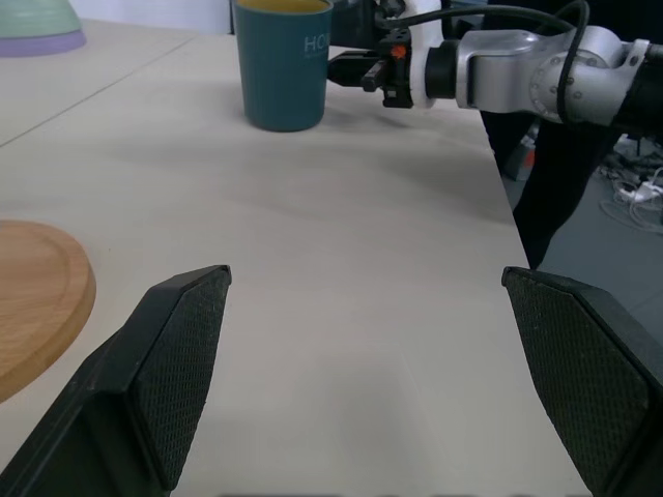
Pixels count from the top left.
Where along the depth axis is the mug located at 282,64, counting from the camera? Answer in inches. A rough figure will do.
14 in
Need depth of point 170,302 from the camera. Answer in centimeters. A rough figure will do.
7 cm
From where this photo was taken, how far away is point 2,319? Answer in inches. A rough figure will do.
7 in
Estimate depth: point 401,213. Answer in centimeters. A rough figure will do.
30 cm
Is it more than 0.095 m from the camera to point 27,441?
no
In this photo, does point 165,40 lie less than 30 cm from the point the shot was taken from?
no
